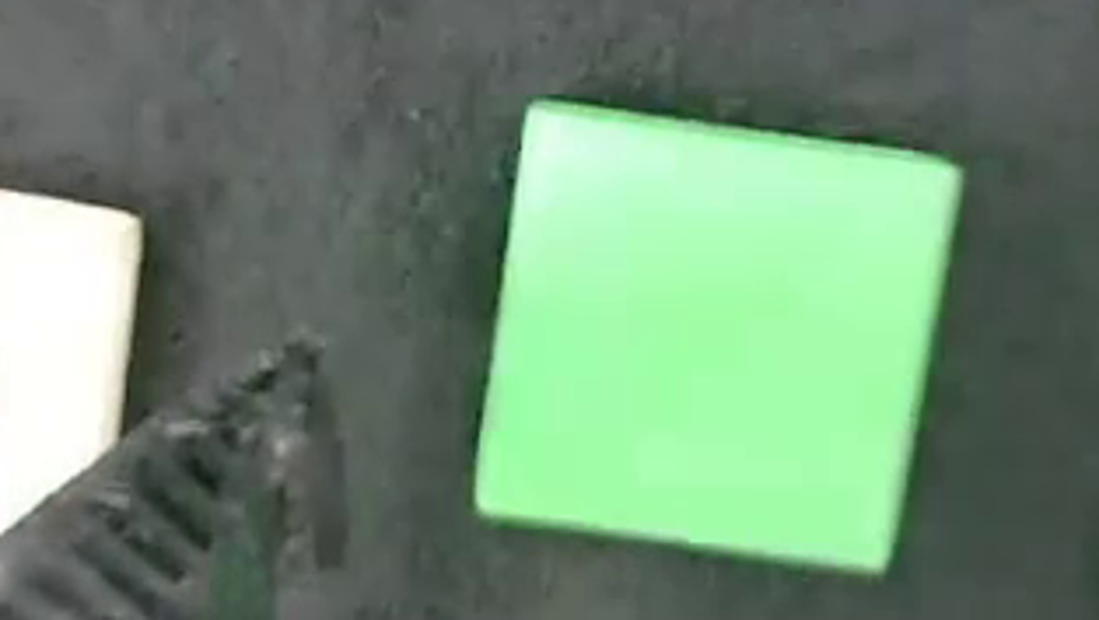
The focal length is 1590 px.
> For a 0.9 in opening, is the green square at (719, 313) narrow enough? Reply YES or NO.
NO
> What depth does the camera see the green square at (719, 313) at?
12.8 cm
